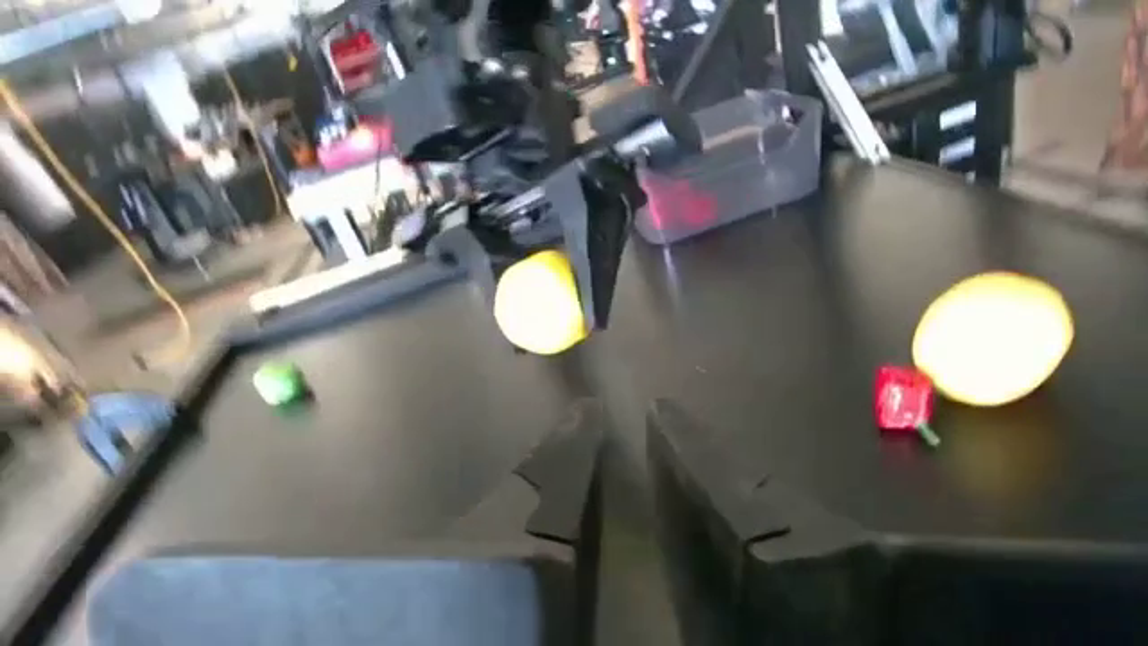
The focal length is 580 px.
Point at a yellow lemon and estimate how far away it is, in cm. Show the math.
Pixel: (994, 329)
Edge pixels: (939, 387), (1049, 285)
Apparent size = √((1049 − 939)² + (387 − 285)²) = 150 px
Real size ≈ 6.6 cm
Distance = focal length × real size / apparent size = 580 × 6.6 / 150 = 25.5 cm
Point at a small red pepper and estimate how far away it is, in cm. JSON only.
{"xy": [903, 383], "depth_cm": 28.0}
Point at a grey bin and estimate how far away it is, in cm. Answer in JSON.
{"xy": [756, 171], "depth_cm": 53.2}
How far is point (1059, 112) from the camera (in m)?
2.48
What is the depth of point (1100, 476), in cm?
23.7
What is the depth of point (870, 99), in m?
0.69
